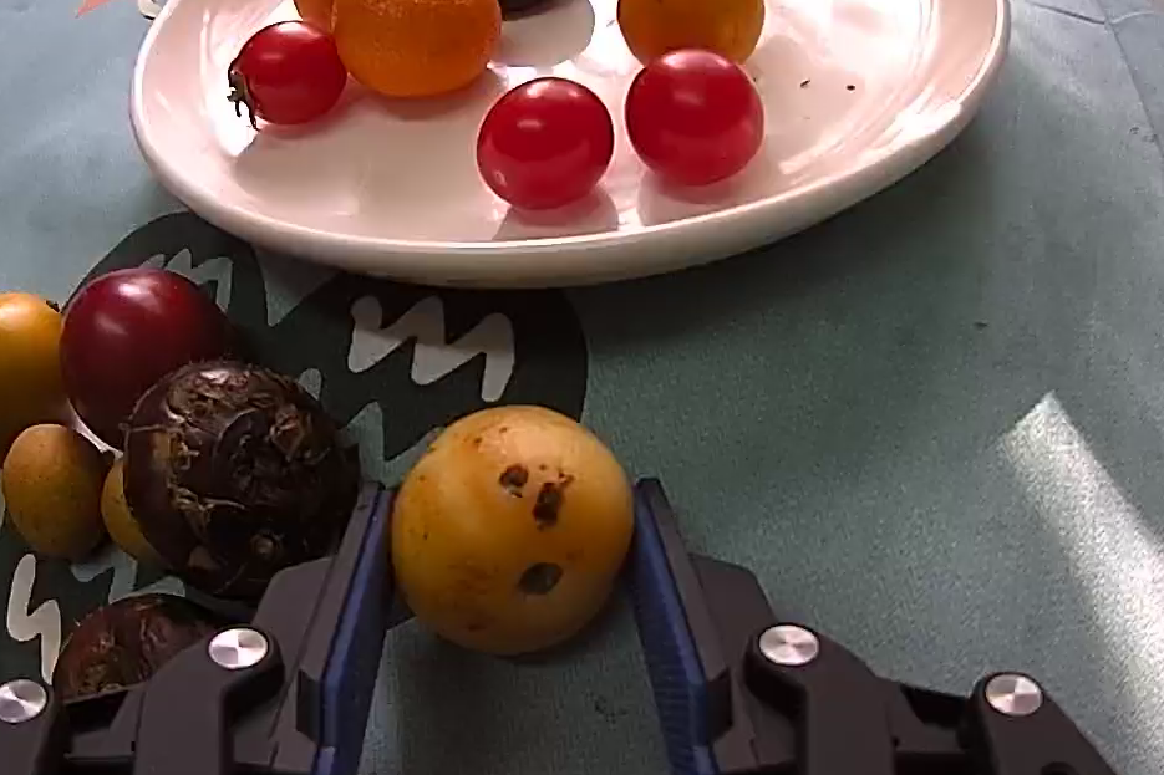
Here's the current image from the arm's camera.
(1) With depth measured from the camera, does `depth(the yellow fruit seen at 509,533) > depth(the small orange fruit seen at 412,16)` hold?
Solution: No
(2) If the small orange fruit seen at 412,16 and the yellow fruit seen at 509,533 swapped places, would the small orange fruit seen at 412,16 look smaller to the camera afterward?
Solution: No
